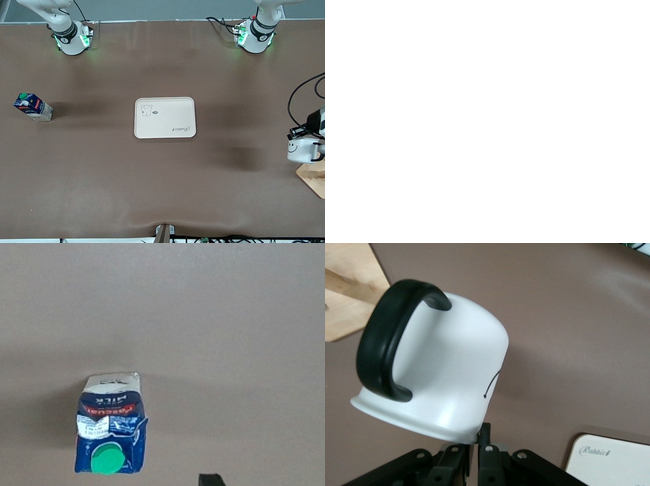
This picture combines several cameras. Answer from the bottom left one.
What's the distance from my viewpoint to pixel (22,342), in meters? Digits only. 0.591
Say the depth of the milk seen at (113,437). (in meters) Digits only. 0.431
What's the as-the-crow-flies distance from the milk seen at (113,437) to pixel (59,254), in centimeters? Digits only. 28.5
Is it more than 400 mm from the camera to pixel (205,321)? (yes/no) Yes
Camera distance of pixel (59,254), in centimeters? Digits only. 57.4
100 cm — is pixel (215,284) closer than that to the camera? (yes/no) Yes
